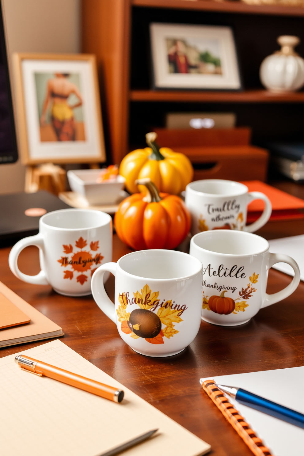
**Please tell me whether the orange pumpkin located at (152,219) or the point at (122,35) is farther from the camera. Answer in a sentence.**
It's the point at (122,35).

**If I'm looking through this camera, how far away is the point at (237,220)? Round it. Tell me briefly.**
97 cm from the camera.

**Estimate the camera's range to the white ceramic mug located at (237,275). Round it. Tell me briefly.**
About 75 cm.

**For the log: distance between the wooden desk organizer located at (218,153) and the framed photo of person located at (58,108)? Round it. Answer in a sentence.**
The distance is about 33 cm.

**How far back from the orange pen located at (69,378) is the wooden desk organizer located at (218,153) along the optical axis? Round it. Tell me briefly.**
Looks like 74 cm.

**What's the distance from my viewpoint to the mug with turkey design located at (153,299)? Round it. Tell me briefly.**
Maybe 69 cm.

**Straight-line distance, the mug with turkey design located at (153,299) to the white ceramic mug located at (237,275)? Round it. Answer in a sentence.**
I'd say 11 cm.

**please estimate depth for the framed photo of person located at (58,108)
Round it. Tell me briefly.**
134 cm, roughly.

